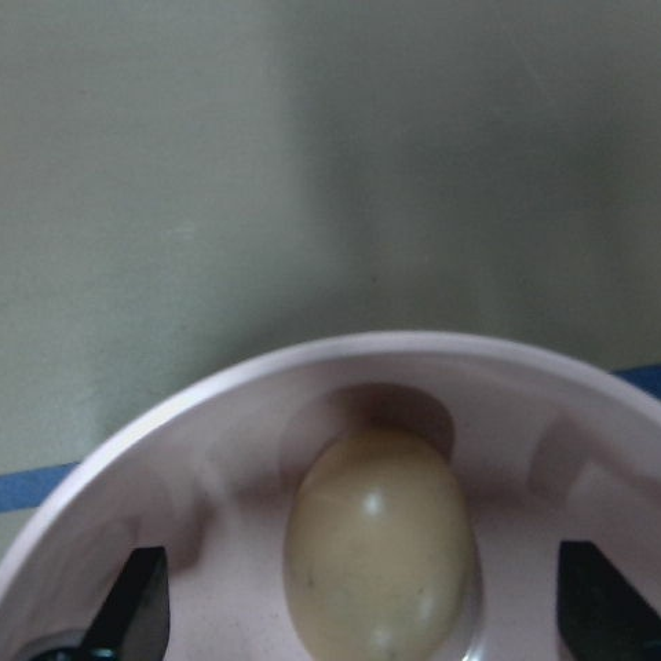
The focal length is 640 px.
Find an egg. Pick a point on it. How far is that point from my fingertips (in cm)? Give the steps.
Where the fingertips would meet: pixel (357, 561), depth ≈ 16.0 cm
Egg: pixel (379, 557), depth ≈ 13.6 cm
Forward = object depth - fingertip depth = 13.6 - 16.0 = -2.4 cm
Right of the fingertips ≈ 0.3 cm
Down from the fingertips ≈ -1.0 cm
Straight-line distance = √(forward² + right² + down²) = √((-2.4)² + 0.3² + (-1.0)²) = 2.6 cm
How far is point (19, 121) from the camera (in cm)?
16.6
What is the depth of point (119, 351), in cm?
16.9
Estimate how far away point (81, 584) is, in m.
0.13
